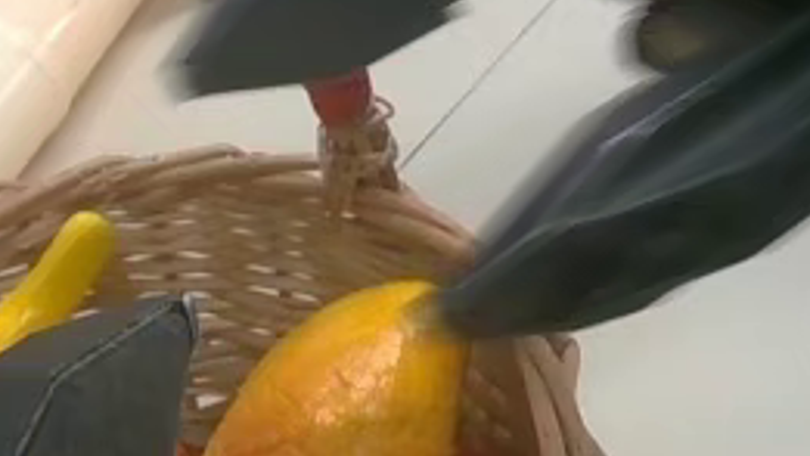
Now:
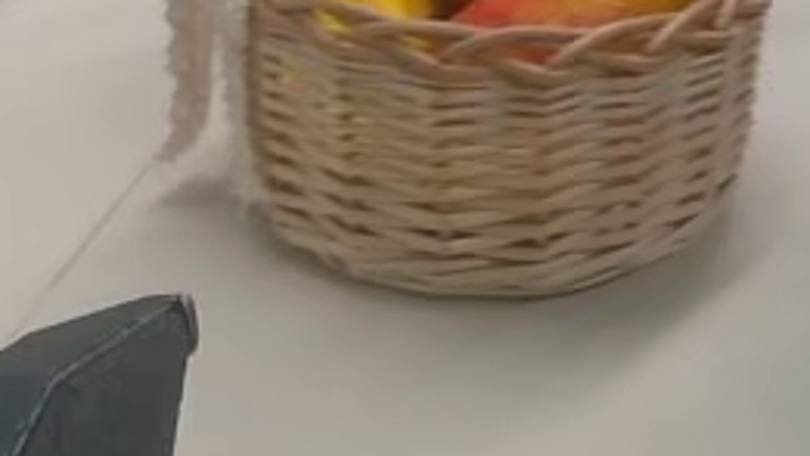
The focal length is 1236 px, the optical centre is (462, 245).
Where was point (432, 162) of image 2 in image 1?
out of view
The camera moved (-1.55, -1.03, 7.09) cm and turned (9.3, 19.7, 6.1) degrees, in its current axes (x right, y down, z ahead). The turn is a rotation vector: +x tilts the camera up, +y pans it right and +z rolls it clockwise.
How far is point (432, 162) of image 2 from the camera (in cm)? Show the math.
Match in image 1: out of view, so can't triangulate
Estimated depth ≈ 39.0 cm
